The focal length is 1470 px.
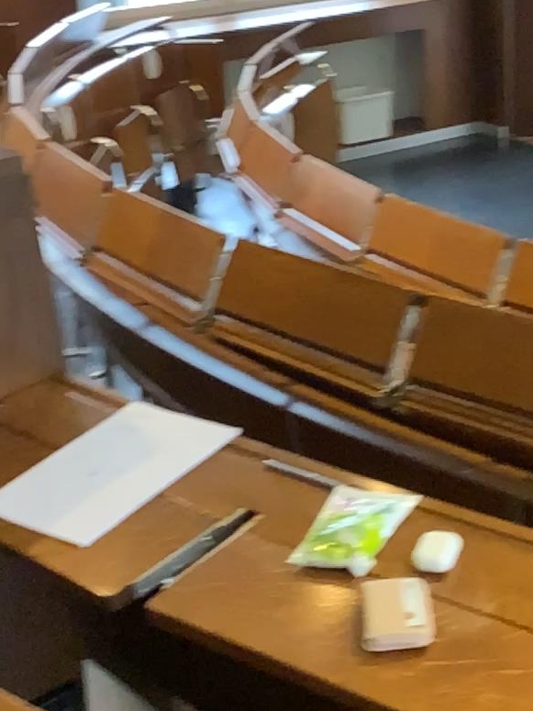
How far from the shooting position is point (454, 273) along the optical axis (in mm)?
3583

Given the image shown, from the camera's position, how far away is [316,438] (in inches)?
121

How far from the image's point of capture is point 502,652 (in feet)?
4.98

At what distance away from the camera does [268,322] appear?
2972mm

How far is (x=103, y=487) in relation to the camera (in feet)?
6.44

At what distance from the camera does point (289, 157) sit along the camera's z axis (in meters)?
4.62

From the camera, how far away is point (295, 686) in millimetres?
1588

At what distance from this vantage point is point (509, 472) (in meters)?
2.64

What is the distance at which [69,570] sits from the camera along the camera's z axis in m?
1.81
